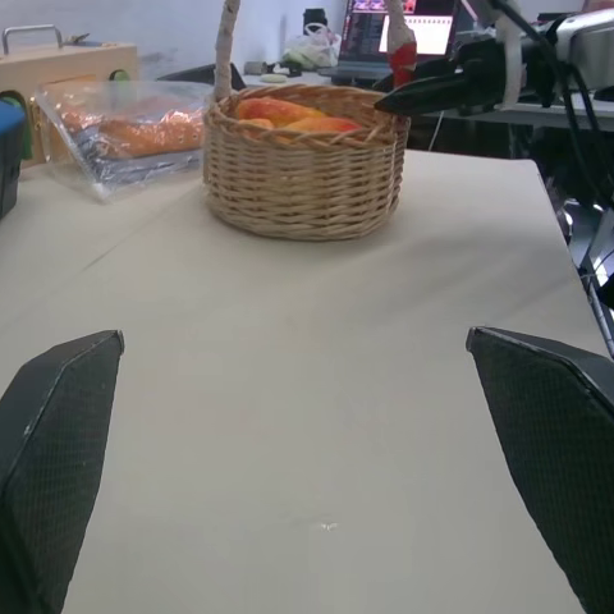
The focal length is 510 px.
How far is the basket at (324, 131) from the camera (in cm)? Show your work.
Real size ≈ 18.1 cm
Edges: (206, 111), (406, 145)
Apparent size = √((406 - 206)² + (145 - 111)²) = 203 px
Distance from the camera = focal length · real size / apparent size = 510 · 18.1 / 203 = 45.5 cm
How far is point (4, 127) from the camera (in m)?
0.423
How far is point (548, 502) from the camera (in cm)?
7.6
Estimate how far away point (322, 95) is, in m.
0.544
